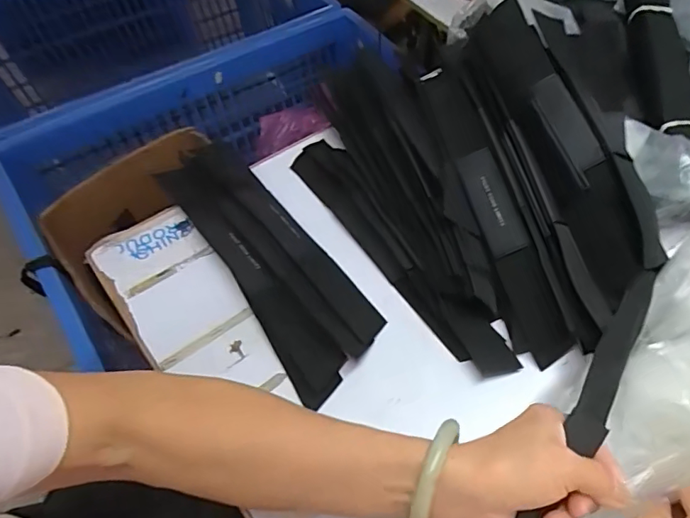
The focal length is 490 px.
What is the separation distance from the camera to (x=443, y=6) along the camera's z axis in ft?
2.879

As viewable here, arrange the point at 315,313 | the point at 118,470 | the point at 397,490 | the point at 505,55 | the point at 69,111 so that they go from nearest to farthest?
1. the point at 397,490
2. the point at 118,470
3. the point at 315,313
4. the point at 505,55
5. the point at 69,111

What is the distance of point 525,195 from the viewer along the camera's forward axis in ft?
1.377

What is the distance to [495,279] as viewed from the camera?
429 mm

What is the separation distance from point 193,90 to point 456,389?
95.0 cm

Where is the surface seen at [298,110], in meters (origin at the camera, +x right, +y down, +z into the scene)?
(-0.112, -0.379, 1.297)

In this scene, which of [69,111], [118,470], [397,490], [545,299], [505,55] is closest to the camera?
[397,490]

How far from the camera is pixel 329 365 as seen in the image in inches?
16.99

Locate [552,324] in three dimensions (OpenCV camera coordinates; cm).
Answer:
(18.1, 5.7, 40.5)

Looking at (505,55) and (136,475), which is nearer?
(136,475)

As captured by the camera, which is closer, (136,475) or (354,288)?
(136,475)

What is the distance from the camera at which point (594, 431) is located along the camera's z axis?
11.68 inches

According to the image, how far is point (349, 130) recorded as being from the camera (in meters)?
0.563

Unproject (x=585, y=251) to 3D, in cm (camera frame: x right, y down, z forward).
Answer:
(23.3, -0.7, 44.7)

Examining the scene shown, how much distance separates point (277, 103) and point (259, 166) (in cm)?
77.3

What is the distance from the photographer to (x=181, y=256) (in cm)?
50.7

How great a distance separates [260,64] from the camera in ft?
3.855

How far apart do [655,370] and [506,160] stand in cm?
21.5

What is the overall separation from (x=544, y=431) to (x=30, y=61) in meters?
1.655

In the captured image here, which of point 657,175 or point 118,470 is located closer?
point 118,470

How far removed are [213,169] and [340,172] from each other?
13.7 cm

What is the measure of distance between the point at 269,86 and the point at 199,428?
3.507ft

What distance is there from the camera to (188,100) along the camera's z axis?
1.141 m
